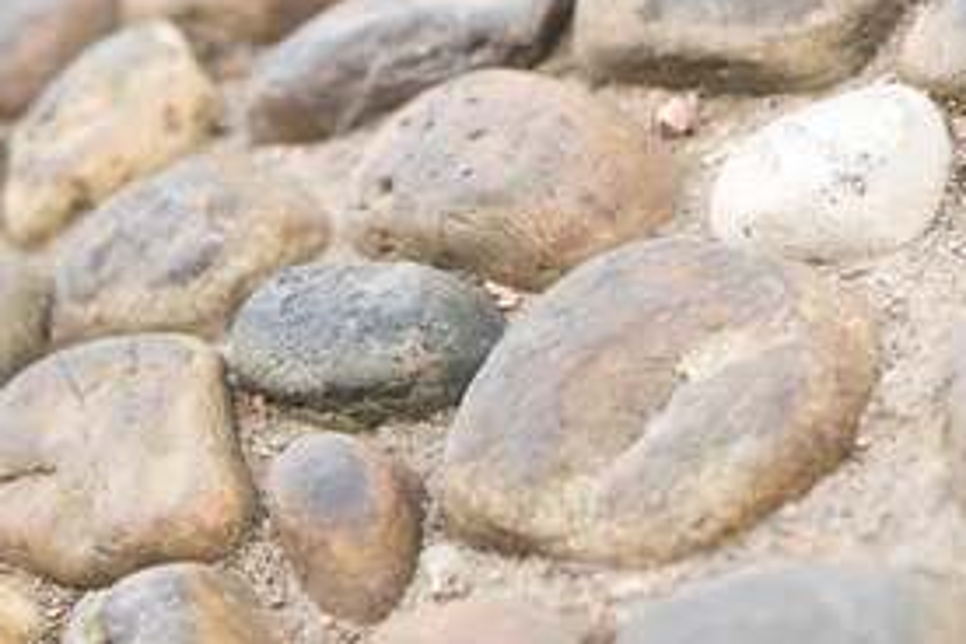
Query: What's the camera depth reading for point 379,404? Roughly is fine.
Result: 61 cm
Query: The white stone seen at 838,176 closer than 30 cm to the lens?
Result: No
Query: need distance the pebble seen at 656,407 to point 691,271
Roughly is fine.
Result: 4 cm
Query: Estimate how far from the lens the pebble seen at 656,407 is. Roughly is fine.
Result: 57 cm
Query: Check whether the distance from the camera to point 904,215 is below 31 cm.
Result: No
